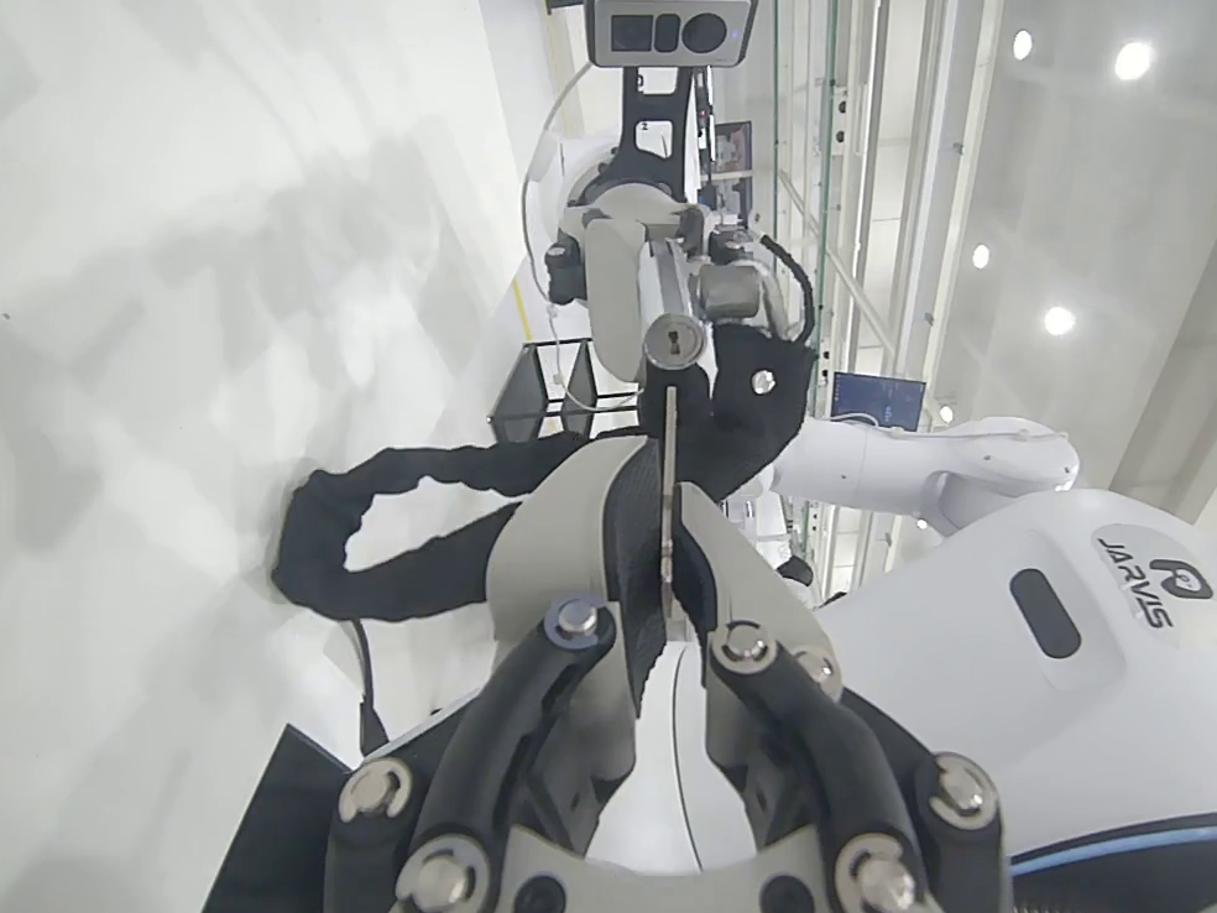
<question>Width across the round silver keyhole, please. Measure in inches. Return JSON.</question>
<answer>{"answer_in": 0.7}</answer>
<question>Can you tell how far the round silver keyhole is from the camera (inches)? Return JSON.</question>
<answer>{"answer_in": 6.5}</answer>
